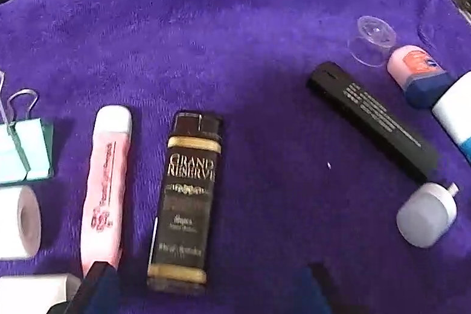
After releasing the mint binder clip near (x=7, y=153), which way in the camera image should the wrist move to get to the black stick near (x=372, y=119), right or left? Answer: Right.
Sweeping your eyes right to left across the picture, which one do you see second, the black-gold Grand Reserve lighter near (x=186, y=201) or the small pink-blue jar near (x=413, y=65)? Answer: The black-gold Grand Reserve lighter.
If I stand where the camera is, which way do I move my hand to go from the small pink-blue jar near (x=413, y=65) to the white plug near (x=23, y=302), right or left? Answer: Left.
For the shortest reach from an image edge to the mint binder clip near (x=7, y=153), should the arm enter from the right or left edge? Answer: Left.
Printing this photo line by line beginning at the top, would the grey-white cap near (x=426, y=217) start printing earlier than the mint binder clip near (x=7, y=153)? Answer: No.
